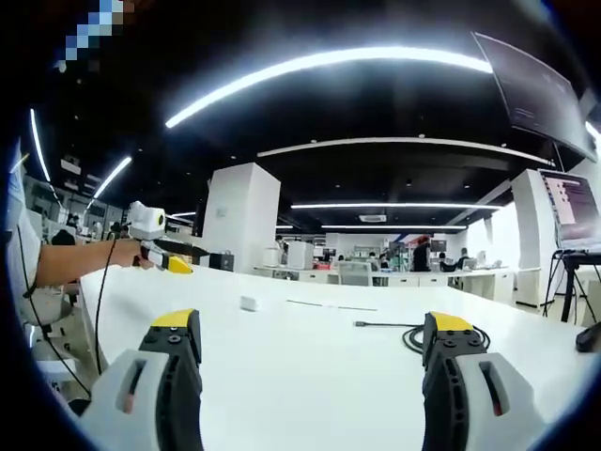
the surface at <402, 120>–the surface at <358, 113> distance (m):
0.67
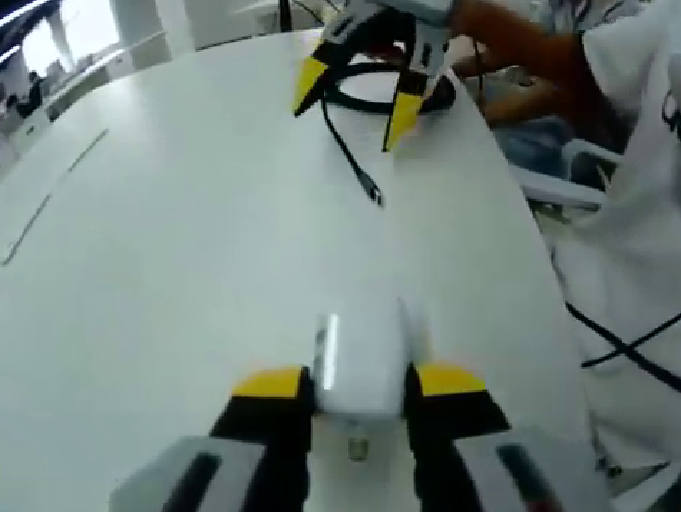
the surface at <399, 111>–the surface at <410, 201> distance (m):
0.07
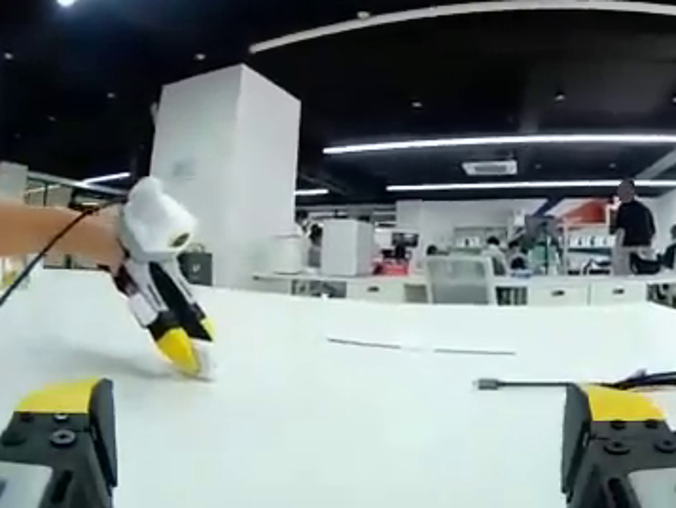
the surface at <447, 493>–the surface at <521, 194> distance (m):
5.67
